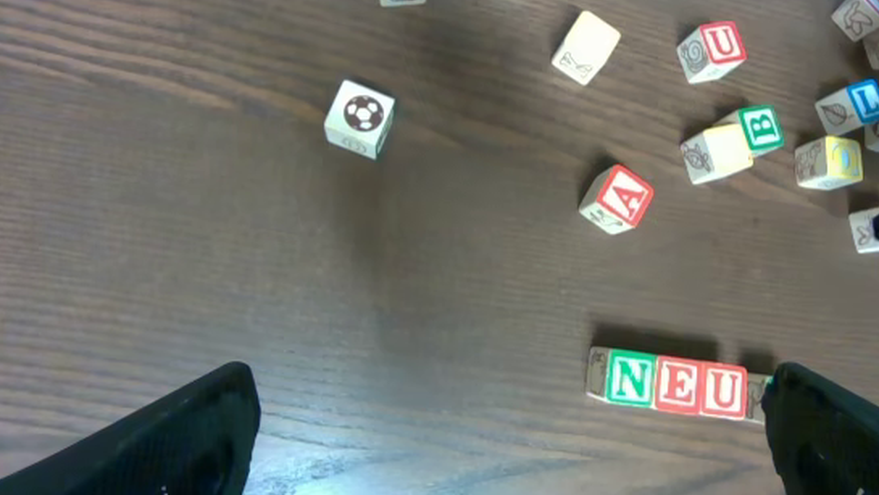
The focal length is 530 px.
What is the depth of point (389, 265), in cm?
30.6
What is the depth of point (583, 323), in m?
0.326
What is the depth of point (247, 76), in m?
0.309
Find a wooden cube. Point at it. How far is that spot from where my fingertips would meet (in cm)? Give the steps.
Where the fingertips would meet: at (501, 394), depth ≈ 9.5 cm
Wooden cube: at (579, 57), depth ≈ 33.8 cm
Ahead = object depth - fingertip depth = 33.8 - 9.5 = 24.3 cm
Right of the fingertips ≈ 4.8 cm
Down from the fingertips ≈ -13.2 cm
Distance = √(ahead² + right² + down²) = √(24.3² + 4.8² + (-13.2)²) = 28.1 cm
